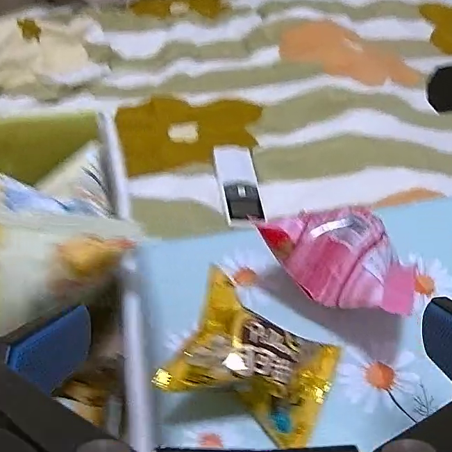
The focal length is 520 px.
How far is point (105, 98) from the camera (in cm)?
90.3
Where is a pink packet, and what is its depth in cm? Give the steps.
Pixel: (340, 255)
Endpoints: (330, 306), (342, 208)
Size in the image = sqrt((342 - 330)^2 + (306 - 208)^2) = 99 px
True size: about 6.7 cm
Distance = focal length * true size / size in the image = 520 * 6.7 / 99 = 35.2 cm
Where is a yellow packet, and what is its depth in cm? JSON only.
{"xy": [282, 374], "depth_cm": 28.4}
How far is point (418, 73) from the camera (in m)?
1.000
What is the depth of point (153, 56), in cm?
101.1
